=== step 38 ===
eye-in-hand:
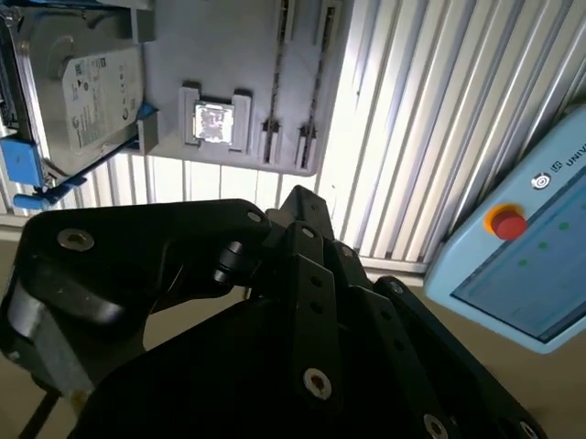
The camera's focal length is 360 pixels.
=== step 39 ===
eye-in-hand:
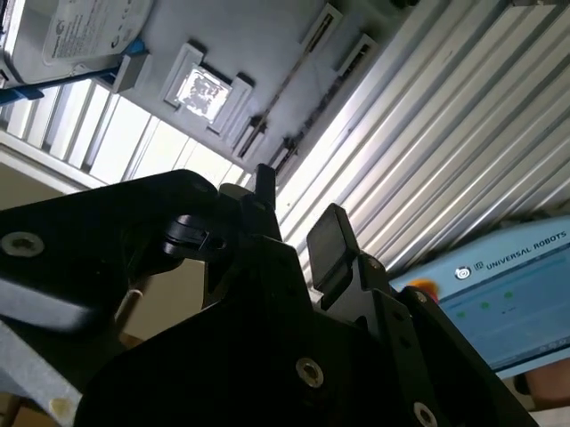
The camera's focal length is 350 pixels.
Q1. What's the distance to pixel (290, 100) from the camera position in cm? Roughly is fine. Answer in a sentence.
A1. Seen from the camera, pixel (290, 100) lies at a depth of 31 cm.

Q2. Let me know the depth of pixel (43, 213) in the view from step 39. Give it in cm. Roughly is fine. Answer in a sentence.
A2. The scene depth at pixel (43, 213) in the view from step 39 is 7 cm.

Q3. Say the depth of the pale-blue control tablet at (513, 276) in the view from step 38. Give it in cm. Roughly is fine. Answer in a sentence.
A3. Measured from the camera, the pale-blue control tablet at (513, 276) in the view from step 38 is 41 cm away.

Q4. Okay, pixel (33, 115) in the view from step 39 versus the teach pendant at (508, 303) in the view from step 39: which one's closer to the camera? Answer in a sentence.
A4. Between pixel (33, 115) in the view from step 39 and the teach pendant at (508, 303) in the view from step 39, the lens is nearest to pixel (33, 115) in the view from step 39.

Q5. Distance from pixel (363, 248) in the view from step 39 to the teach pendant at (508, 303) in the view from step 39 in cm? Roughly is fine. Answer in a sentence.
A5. As the crow flies, the teach pendant at (508, 303) in the view from step 39 to pixel (363, 248) in the view from step 39 is 18 cm.

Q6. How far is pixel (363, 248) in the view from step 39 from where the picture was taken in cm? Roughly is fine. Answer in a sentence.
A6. The distance from the camera to pixel (363, 248) in the view from step 39 comes out to 40 cm.

